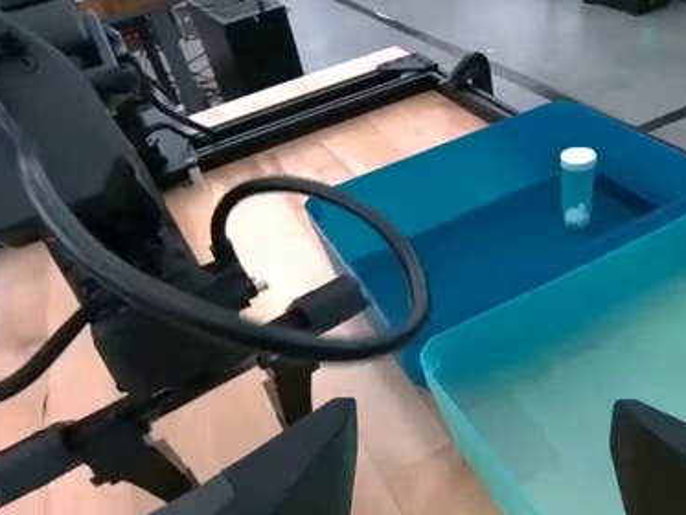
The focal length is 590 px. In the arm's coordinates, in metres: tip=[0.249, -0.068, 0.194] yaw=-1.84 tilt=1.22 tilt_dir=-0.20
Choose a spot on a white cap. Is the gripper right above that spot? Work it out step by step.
White cap: pixel (580, 157)
Spot straight below the gripper: below the picture
Offset right in the picture ≈ 0.083 m
Offset up in the picture ≈ 0.362 m
Picture right, in the arm's axes = (cos(yaw), sin(yaw)) = (cos(-1.84), sin(-1.84)) = (-0.266, -0.964)
Picture up, in the arm's axes = (-sin(yaw), cos(yaw)) = (0.964, -0.266)
Move = offset right * picture right + offset up * picture up = 0.083 * (-0.266, -0.964) + 0.362 * (0.964, -0.266) = (0.327, -0.176) m
New position = tip + move = (0.249, -0.068) + (0.327, -0.176) = (0.576, -0.244) m
Distance to move = sqrt(0.327^2 + (-0.176)^2) = 0.371 m
Lined up (within 0.02 m)? 0.371 >= 0.02, so no
